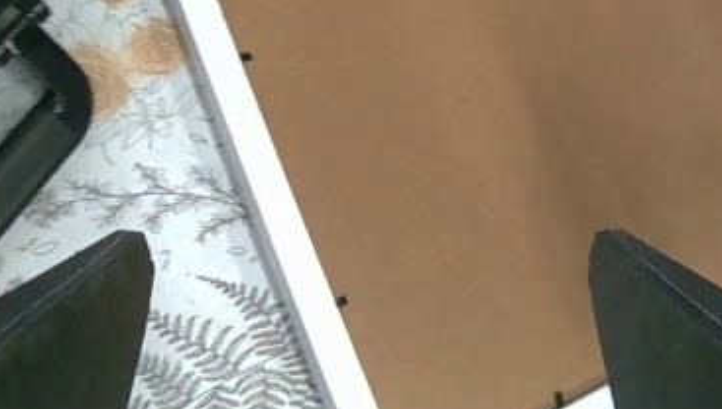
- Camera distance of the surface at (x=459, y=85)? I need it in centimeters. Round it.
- around 44 cm
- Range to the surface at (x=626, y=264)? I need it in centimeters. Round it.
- around 13 cm
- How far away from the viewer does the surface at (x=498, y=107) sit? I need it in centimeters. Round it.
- around 45 cm
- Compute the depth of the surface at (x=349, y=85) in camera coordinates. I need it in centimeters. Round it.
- around 43 cm
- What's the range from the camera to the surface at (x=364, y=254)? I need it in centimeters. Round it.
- around 41 cm
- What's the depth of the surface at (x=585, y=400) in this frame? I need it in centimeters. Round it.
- around 43 cm
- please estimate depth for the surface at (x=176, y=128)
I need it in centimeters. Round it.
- around 42 cm
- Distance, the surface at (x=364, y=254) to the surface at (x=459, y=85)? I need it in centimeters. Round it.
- around 11 cm
